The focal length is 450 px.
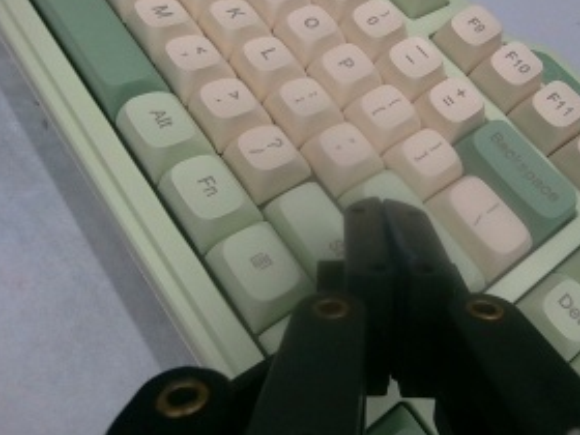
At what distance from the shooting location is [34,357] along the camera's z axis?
11.7 centimetres

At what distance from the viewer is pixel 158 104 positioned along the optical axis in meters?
0.123

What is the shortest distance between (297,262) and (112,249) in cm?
5.7

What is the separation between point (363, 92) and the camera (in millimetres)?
133

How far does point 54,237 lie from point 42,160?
27 millimetres

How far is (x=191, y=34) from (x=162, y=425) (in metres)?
0.113

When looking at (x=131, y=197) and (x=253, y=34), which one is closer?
(x=131, y=197)

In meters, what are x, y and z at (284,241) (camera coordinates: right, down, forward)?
(-0.001, 0.006, 0.111)

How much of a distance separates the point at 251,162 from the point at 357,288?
5.1 cm

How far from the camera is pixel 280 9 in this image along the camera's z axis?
145 millimetres

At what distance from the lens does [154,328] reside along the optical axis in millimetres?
123

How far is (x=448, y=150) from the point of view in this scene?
12.2 centimetres

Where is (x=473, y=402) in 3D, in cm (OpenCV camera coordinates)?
(2.6, 2.6, 6.1)

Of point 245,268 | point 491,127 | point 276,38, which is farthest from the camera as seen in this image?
point 276,38

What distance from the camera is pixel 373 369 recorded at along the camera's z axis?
0.079m

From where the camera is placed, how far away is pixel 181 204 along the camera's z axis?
0.365 ft

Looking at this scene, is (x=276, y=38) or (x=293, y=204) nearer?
(x=293, y=204)

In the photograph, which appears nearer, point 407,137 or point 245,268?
point 245,268

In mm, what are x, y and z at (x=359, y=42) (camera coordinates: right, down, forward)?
(22, -55, 141)

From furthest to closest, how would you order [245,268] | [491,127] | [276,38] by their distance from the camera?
1. [276,38]
2. [491,127]
3. [245,268]

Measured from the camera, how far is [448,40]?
5.67 inches

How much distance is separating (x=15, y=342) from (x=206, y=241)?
0.179 ft

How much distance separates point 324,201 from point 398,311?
0.042 m
